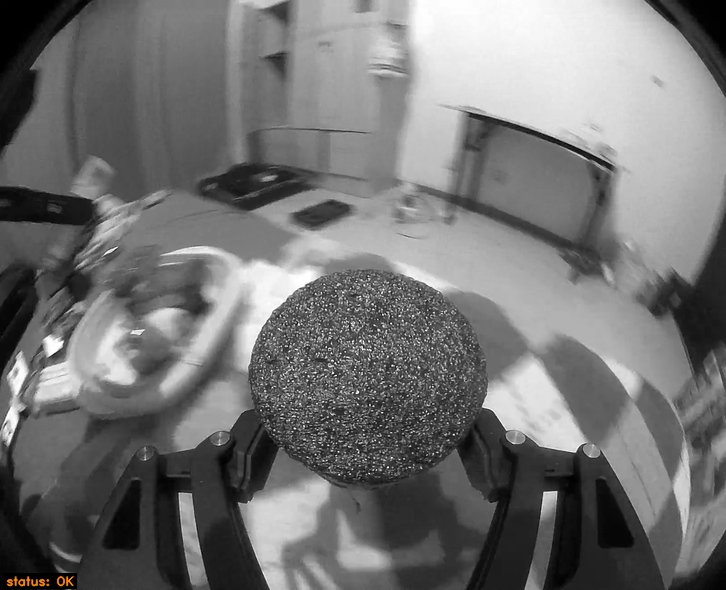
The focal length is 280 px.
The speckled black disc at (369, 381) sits 7.1 centimetres from the camera.
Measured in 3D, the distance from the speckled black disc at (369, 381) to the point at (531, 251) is 170.4 centimetres.
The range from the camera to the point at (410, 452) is 6.4 centimetres.
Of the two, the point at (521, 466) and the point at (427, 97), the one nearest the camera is the point at (521, 466).
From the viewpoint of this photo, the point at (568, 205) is 135.2 centimetres away.
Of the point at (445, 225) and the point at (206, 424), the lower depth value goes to the point at (206, 424).
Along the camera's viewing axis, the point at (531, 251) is 142.2 centimetres out.
